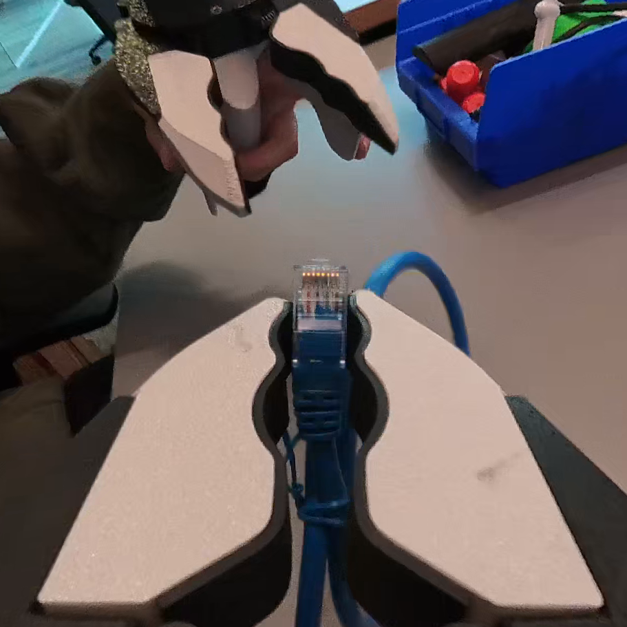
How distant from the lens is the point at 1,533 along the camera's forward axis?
0.071 metres

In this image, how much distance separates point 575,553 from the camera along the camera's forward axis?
68 millimetres

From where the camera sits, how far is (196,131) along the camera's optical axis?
232mm

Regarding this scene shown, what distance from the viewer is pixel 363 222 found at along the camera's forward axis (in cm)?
47.3

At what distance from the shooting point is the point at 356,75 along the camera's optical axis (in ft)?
0.799

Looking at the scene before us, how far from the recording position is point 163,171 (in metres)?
0.387

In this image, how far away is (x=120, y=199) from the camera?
1.289 ft

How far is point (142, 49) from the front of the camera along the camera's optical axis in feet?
0.852

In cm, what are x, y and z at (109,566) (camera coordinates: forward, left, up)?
(6.6, 2.5, -3.1)

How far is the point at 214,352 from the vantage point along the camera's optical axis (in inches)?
4.16
